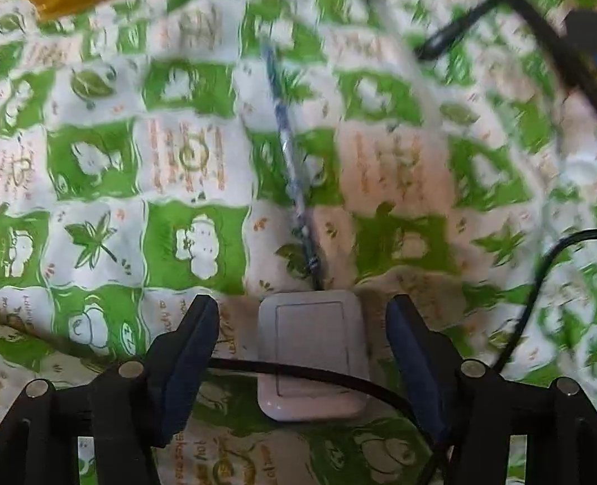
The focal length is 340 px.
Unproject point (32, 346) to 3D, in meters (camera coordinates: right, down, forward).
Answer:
(-0.108, 0.045, 0.105)

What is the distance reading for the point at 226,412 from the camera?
0.114 metres

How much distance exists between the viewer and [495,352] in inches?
5.48

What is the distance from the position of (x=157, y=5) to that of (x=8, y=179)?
12.6 cm

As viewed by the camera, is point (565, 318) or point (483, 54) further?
point (483, 54)

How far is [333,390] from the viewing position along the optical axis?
0.107 meters

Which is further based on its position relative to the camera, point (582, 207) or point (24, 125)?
point (582, 207)

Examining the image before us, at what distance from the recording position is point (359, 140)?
148 millimetres

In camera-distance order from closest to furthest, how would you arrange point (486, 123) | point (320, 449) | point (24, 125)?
point (320, 449), point (24, 125), point (486, 123)

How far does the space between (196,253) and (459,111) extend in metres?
0.147

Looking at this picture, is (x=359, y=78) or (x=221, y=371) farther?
(x=359, y=78)

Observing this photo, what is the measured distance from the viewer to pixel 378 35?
0.537 feet

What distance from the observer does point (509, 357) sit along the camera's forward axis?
0.451 ft

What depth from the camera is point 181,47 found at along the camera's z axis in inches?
5.50

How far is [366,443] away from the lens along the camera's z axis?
0.350ft

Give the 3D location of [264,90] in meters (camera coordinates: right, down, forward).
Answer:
(-0.016, -0.072, 0.152)

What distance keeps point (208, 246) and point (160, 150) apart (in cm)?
4.7

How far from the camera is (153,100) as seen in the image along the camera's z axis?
13.8 centimetres

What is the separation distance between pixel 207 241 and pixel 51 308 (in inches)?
3.14

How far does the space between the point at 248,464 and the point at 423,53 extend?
0.669ft

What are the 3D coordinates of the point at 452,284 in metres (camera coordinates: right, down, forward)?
(0.066, 0.019, 0.137)

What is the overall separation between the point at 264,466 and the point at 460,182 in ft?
0.469

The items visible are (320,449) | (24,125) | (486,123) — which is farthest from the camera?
(486,123)
